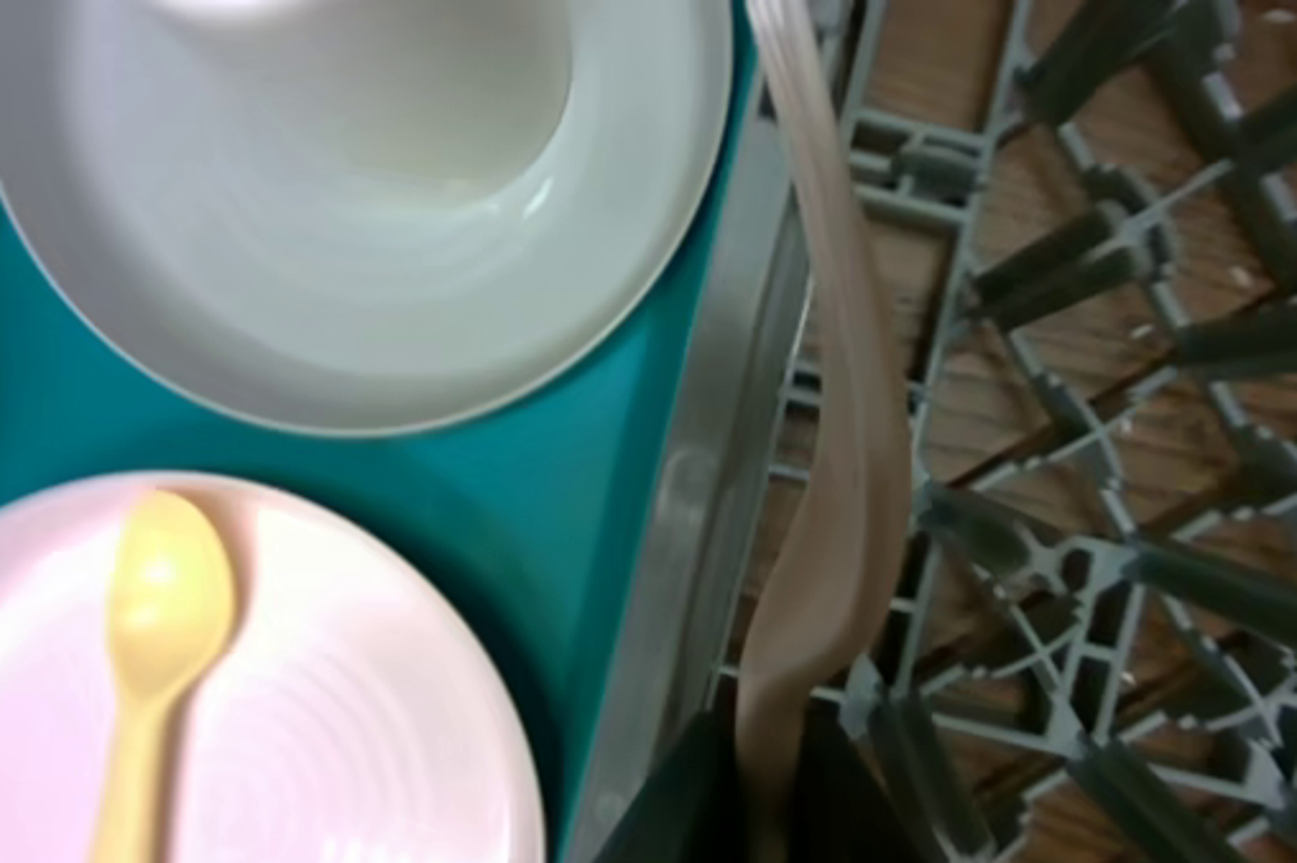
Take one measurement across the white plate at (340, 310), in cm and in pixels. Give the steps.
True size ≈ 16.8 cm
Edge pixels: (14, 218), (690, 218)
Size in the image = 690 - 14 = 676 px
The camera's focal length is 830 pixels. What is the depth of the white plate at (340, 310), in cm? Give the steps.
Depth = focal length * true size / size in the image = 830 * 16.8 / 676 = 20.6 cm
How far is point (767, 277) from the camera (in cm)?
12.1
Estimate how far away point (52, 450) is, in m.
0.22
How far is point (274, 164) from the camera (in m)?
0.22
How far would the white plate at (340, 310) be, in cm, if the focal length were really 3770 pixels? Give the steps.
Depth = focal length * true size / size in the image = 3770 * 16.8 / 676 = 93.7 cm
